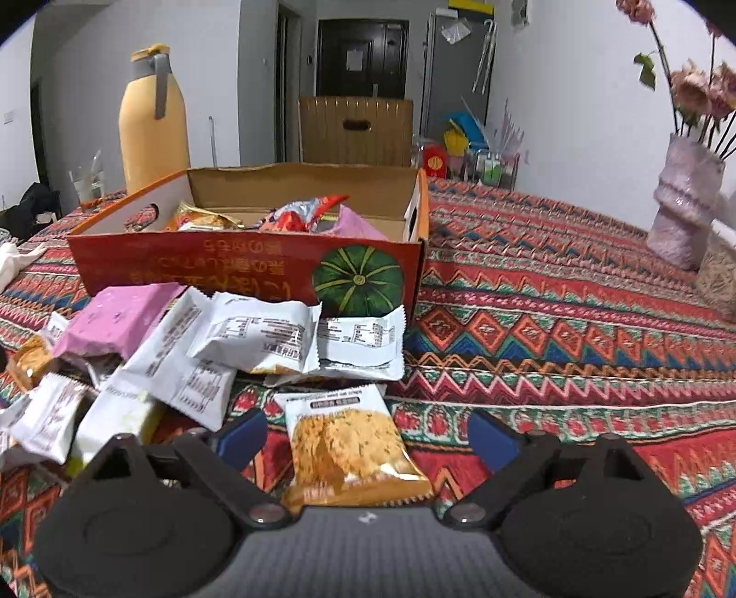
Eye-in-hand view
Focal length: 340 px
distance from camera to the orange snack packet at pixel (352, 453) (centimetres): 14.5
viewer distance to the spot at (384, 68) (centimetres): 347.6
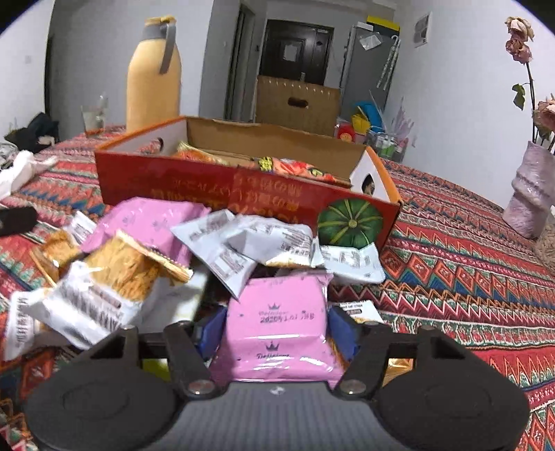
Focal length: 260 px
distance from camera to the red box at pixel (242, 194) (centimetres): 21.8
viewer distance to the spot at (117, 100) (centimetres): 230.9
